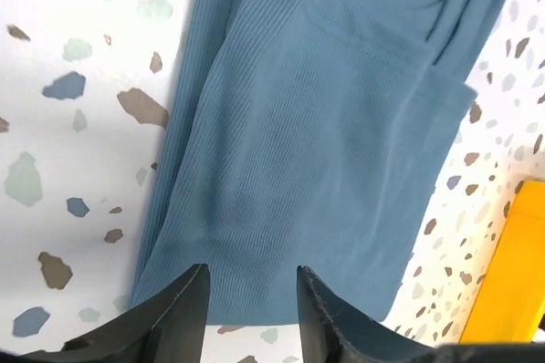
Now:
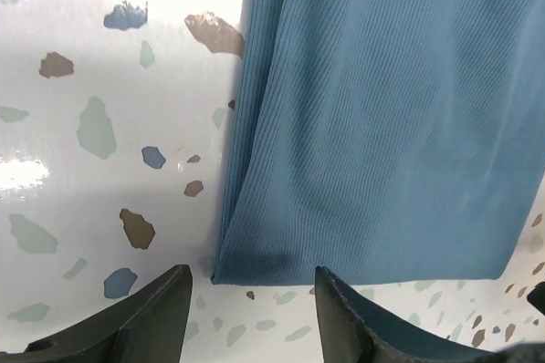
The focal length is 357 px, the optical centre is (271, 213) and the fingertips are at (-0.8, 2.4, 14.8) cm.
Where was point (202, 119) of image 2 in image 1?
[126, 177]
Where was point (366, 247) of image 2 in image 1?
[267, 293]
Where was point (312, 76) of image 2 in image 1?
[223, 151]
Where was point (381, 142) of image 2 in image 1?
[281, 205]
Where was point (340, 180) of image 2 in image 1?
[245, 235]
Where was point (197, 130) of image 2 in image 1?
[121, 186]
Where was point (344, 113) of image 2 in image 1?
[250, 181]
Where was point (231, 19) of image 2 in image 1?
[158, 98]
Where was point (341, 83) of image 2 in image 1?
[248, 158]
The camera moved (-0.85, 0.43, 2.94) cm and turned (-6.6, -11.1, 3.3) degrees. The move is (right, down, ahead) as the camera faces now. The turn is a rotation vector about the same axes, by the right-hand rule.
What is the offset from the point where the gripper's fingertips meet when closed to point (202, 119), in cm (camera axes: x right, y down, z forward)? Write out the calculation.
Same point in image 1: (126, 177)
Lens distortion: small
Corrected for the turn = (126, 177) rotated by (6.6, 11.1, -3.3) degrees = (197, 144)
Disparity in y = 144 - 119 = 25 px
Pixels from centre = 144 - 213 = -69 px
Depth = (focal length * move down - pixels from centre * move ahead) / disparity = (357 * 0.43 - (-69) * 2.94) / 25 = (153.51 - (-202.86)) / 25 = 356.37 / 25 = 14.3 cm
Right of the camera = (x - centre x) * depth / focal length = (202 - 271) * 14.3 / 357 = -2.8 cm
Down from the camera = (y - centre y) * depth / focal length = (119 - 213) * 14.3 / 357 = -3.8 cm
Offset = (right, down, depth) - fingertips = (-2.8, -3.8, 14.3) - (-0.8, 2.4, 14.8) = (-2.0, -6.2, -0.5) cm
Between the fingers? no
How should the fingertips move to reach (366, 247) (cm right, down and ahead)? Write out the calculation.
Same point in image 1: (267, 293)
Lens distortion: small
Corrected for the turn = (267, 293) rotated by (6.6, 11.1, -3.3) degrees = (340, 250)
Disparity in x = 340 - 366 = -26 px
Pixels from centre = 340 - 271 = 69 px
Depth = (focal length * move right - pixels from centre * move ahead) / disparity = (357 * (-0.85) - 69 * 2.94) / (-26) = (-303.45 - 202.86) / (-26) = -506.31 / (-26) = 19.5 cm
Right of the camera = (x - centre x) * depth / focal length = (366 - 271) * 19.5 / 357 = 5.2 cm
Down from the camera = (y - centre y) * depth / focal length = (247 - 213) * 19.5 / 357 = 1.9 cm
Offset = (right, down, depth) - fingertips = (5.2, 1.9, 19.5) - (-0.8, 2.4, 14.8) = (6.0, -0.5, 4.7) cm
Between the fingers? no
